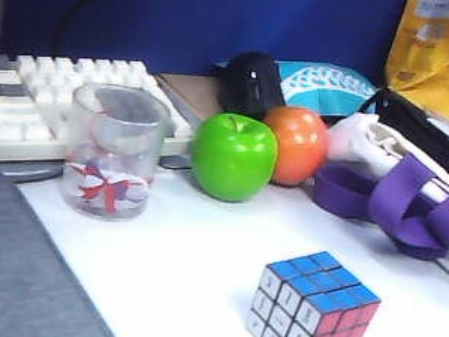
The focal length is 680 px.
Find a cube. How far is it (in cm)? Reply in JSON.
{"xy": [312, 309], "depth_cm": 42.9}
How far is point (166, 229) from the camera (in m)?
0.572
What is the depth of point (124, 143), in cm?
52.5
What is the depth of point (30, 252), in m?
0.462
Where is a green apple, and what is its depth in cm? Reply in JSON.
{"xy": [235, 147], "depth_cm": 60.7}
